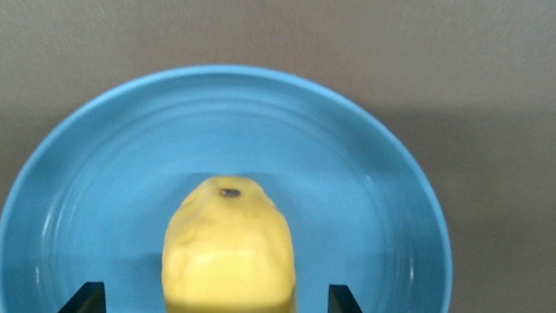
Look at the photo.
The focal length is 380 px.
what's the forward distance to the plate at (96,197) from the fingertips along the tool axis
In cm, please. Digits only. 1.4
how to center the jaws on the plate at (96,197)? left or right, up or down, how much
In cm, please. left: 5.7, up: 3.9
